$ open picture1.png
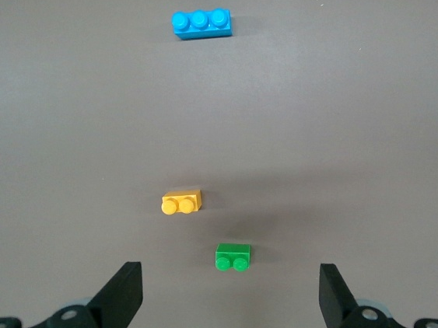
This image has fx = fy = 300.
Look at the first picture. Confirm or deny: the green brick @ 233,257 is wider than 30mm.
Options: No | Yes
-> Yes
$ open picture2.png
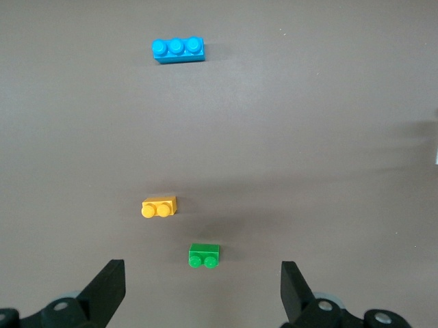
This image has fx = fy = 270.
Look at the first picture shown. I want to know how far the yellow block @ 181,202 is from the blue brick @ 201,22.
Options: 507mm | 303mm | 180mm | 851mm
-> 303mm
